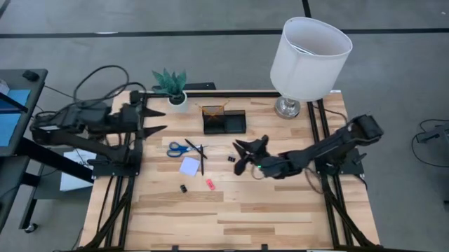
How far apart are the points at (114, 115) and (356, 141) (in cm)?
70.4
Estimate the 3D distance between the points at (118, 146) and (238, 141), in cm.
48.3
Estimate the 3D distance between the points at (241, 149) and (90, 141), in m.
0.575
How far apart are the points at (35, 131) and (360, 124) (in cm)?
100.9
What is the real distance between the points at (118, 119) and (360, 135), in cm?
72.3
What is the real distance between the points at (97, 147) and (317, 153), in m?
0.797
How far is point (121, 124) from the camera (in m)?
0.605
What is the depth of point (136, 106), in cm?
67.6
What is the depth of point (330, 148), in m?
0.677
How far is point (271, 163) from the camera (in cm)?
69.2
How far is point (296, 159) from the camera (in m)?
0.739
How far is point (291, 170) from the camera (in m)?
0.743
